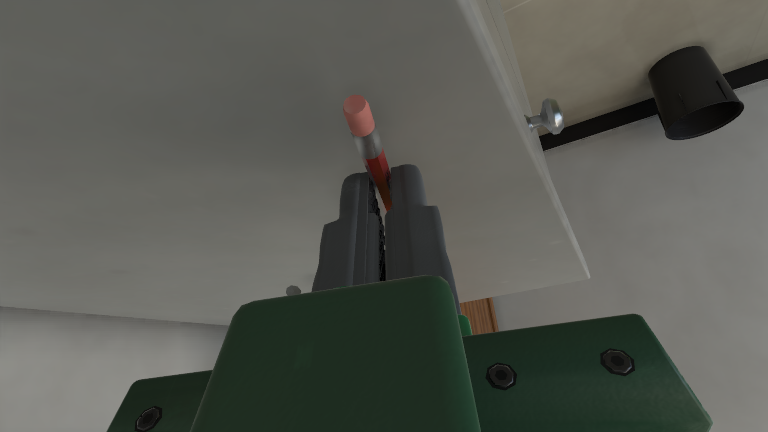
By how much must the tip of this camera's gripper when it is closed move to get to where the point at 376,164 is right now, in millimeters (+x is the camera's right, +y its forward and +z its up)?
(-4, -26, 10)

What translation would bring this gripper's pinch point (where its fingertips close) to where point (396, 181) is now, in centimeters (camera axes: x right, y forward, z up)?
(0.3, -1.8, 0.5)

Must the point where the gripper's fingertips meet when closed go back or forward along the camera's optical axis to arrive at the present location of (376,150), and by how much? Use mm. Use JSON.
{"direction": "back", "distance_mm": 34}

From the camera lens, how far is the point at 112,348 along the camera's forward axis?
1.433ft

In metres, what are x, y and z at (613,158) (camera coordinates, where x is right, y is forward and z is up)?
(1.015, 1.807, 0.254)

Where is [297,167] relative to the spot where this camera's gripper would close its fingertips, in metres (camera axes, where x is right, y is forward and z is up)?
(-0.041, 0.028, 0.016)

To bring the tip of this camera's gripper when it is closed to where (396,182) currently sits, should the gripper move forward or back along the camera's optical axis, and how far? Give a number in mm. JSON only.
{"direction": "back", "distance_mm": 18}

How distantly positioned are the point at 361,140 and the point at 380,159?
0.049ft

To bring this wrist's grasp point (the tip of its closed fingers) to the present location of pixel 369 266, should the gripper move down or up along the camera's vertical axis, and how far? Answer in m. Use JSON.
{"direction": "down", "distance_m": 0.020}

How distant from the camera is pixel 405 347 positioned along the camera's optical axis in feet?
0.154

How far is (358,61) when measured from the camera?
130 mm

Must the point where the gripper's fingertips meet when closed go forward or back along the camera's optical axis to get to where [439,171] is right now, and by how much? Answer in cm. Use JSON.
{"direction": "forward", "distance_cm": 4.6}

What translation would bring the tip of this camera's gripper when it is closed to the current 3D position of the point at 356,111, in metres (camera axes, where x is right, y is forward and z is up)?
(-0.008, -0.051, 0.021)

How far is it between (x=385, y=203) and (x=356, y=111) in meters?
0.060

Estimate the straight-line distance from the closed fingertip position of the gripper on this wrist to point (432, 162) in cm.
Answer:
4.7

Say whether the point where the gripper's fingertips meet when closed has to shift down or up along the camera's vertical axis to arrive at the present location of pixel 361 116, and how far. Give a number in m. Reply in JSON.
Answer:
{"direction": "up", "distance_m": 0.020}

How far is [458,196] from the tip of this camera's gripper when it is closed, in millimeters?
87

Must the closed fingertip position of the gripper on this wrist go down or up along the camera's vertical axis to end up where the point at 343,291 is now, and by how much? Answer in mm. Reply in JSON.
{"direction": "down", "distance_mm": 17}

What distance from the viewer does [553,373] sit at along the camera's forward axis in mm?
64
